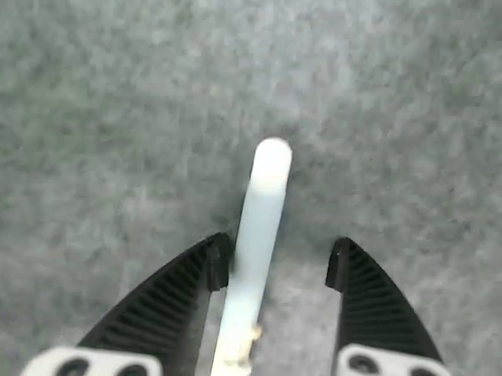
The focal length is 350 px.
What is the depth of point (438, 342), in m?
0.14
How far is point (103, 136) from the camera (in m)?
0.12
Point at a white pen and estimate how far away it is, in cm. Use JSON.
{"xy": [263, 211], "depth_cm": 11.5}
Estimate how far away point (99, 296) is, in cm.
13.3
